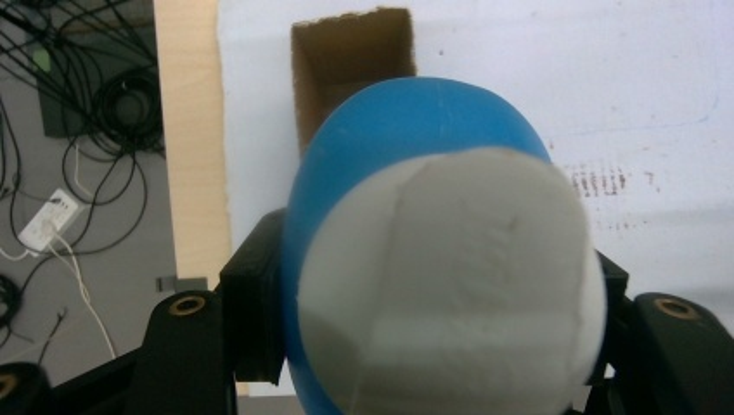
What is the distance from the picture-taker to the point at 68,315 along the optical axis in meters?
1.150

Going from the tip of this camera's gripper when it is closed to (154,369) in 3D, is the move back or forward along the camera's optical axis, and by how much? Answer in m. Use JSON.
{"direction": "back", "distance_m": 0.056}

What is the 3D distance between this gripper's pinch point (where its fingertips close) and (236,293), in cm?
5.4

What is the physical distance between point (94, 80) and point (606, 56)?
4.104ft

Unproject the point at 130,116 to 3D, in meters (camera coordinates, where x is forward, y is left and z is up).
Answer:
(1.072, 0.680, 0.262)

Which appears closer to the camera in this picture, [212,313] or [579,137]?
[212,313]

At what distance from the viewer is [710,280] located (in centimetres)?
44.8

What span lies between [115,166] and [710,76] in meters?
1.353

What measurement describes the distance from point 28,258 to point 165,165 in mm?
527

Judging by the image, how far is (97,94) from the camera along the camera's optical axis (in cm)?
107.0

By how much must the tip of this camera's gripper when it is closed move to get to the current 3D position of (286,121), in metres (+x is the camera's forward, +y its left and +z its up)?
(0.355, 0.110, 0.115)

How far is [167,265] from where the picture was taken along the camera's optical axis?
3.706 ft

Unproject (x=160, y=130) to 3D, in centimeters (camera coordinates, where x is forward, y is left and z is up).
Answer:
(107.0, 59.3, 22.2)

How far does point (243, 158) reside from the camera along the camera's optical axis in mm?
474

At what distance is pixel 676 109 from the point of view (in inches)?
17.61

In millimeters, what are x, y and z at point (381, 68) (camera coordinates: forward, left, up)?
(406, -15, 151)

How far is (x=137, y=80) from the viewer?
3.493ft

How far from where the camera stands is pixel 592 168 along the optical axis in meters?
0.452

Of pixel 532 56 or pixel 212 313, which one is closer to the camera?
pixel 212 313

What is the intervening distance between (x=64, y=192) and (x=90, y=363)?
20.98 inches

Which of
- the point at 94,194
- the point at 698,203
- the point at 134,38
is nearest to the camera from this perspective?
the point at 698,203

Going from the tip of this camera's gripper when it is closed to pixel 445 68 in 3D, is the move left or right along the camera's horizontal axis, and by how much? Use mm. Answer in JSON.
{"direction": "right", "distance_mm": 86}

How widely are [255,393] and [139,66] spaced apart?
1.005 meters

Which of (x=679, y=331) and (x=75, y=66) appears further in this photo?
(x=75, y=66)

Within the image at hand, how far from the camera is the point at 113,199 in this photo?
3.711ft

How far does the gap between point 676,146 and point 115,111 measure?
1.280 metres

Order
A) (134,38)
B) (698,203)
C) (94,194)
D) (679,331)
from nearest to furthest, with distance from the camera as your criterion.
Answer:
(679,331) < (698,203) < (134,38) < (94,194)
